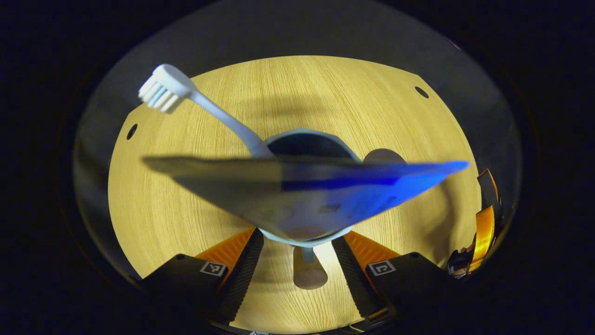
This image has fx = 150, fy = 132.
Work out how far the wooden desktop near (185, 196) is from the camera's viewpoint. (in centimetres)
23 centimetres
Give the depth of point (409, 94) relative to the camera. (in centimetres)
31 centimetres
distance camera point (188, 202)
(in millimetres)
227 millimetres
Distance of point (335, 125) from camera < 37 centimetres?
yes
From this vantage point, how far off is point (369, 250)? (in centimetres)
9 centimetres
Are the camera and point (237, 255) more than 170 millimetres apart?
no
